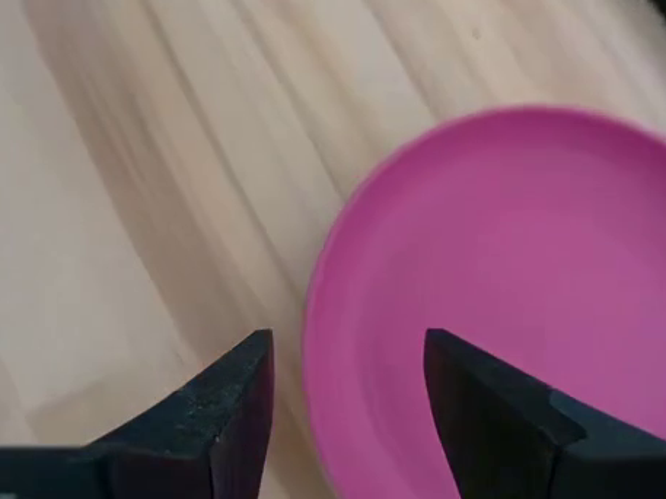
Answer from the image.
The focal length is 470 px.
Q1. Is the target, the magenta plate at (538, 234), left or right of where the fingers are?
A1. The answer is right.

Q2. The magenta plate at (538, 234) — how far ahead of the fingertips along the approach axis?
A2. About 10.4 cm along the axis.

